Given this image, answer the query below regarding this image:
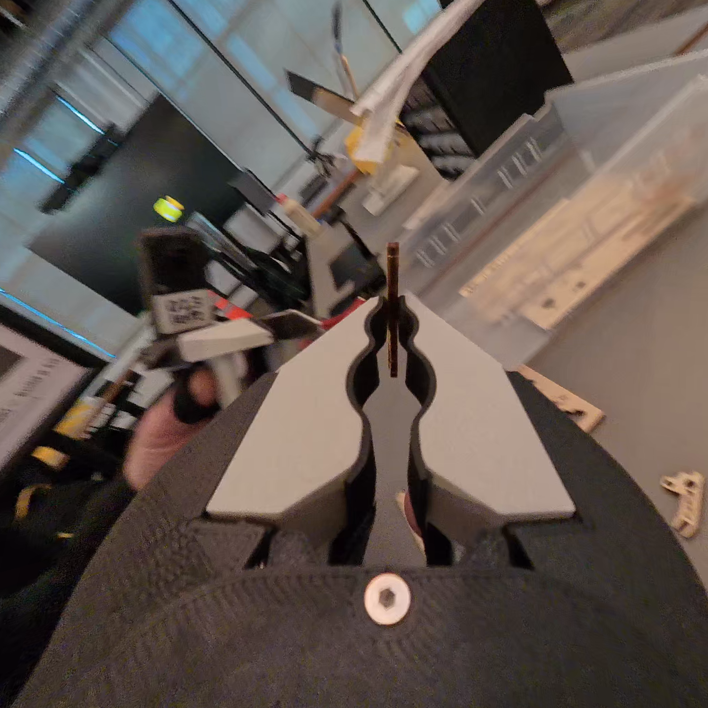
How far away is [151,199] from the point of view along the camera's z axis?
3.309m

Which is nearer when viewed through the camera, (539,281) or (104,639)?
(104,639)

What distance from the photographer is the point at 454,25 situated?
0.419m

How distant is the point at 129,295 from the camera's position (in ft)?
12.052

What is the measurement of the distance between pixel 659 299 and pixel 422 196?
2.148 ft

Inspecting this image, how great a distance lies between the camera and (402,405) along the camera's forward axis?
432 millimetres

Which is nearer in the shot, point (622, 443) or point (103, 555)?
point (103, 555)

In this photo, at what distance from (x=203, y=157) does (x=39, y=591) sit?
11.588 ft

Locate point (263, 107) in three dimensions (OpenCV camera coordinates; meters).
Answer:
(-1.001, -2.825, 4.326)

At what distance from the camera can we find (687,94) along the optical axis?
23.4 cm

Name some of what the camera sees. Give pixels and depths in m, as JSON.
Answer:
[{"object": "coded label", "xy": [182, 310], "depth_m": 0.312}]

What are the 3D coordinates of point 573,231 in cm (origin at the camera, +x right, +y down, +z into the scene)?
(17.2, -9.7, 27.5)

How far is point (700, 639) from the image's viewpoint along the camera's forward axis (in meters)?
0.047

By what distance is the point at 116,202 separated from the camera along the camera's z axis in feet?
10.809

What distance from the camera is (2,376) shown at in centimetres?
59.4

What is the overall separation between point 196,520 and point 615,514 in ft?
0.227

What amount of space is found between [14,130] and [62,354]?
4.570 metres
